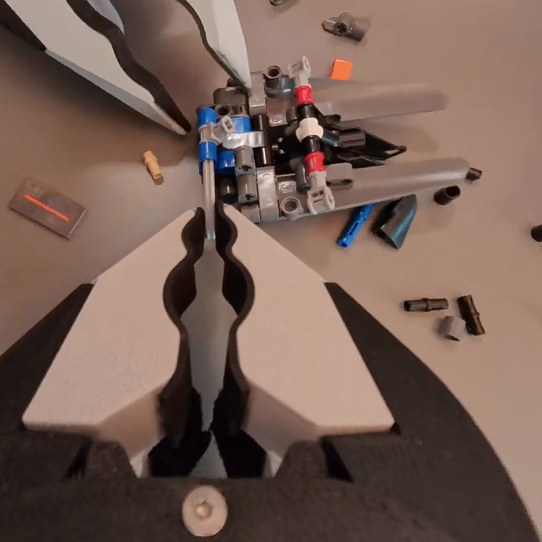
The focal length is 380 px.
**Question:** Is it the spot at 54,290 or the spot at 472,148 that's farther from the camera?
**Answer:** The spot at 472,148 is farther.

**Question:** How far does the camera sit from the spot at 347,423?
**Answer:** Somewhere near 69 millimetres.

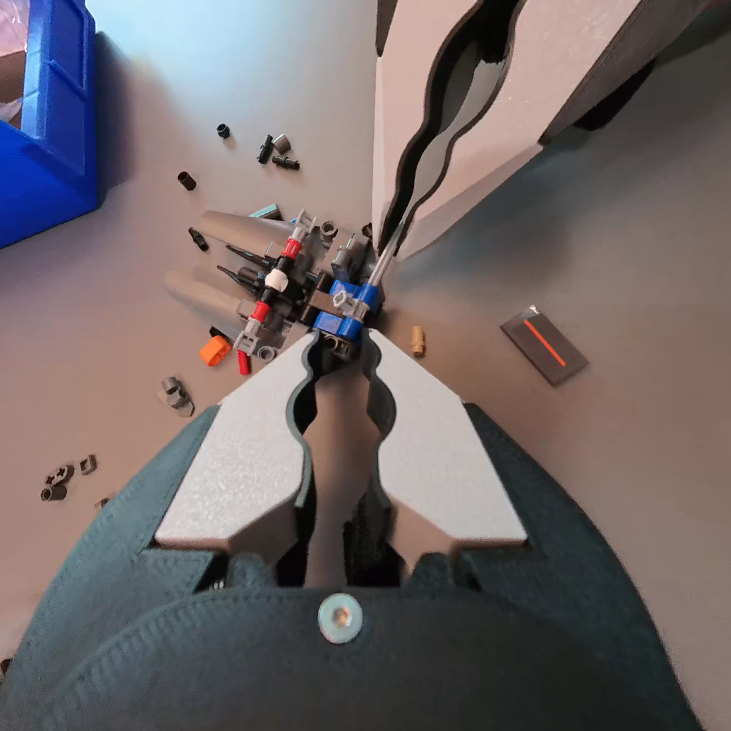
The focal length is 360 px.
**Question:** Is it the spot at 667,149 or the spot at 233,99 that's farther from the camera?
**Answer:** The spot at 233,99 is farther.

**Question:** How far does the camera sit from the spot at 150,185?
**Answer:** Somewhere near 221 millimetres.

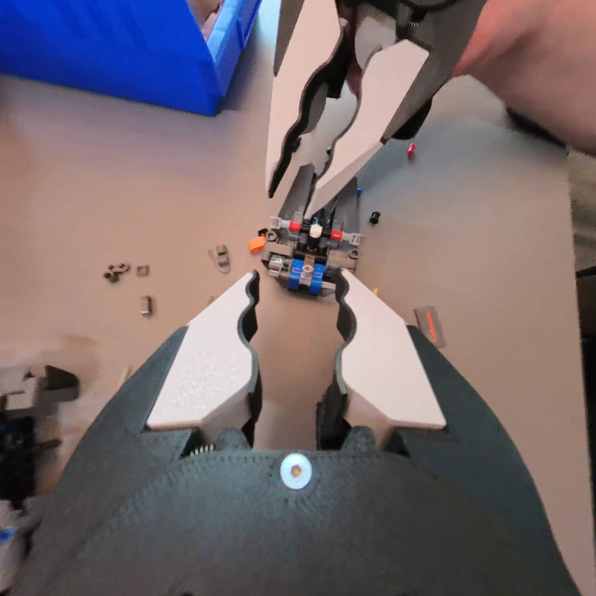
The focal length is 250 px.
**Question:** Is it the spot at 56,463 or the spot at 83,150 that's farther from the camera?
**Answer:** The spot at 83,150 is farther.

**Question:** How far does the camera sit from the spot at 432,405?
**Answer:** Somewhere near 65 millimetres.

